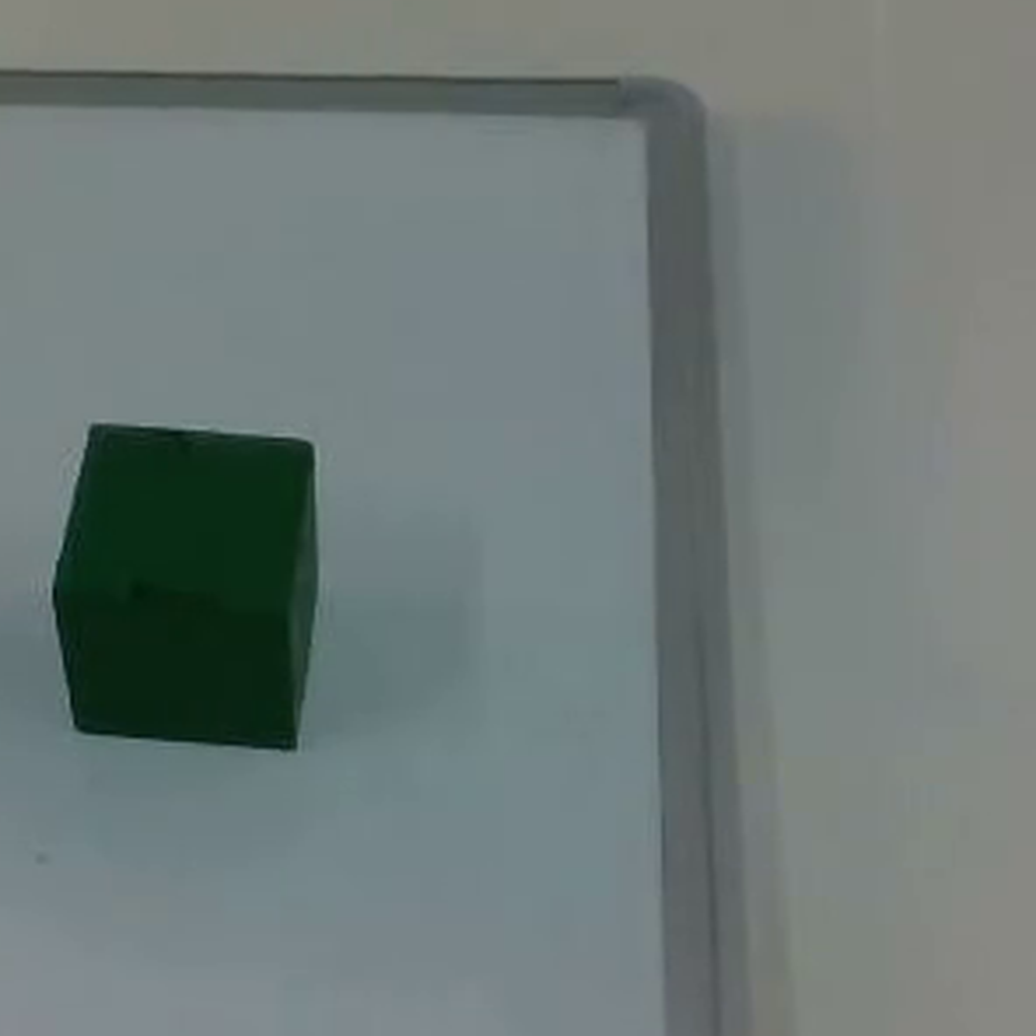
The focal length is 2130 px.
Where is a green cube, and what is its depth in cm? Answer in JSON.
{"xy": [190, 544], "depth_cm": 43.9}
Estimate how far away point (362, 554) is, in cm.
50.5
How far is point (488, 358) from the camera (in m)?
0.547
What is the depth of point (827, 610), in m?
0.492
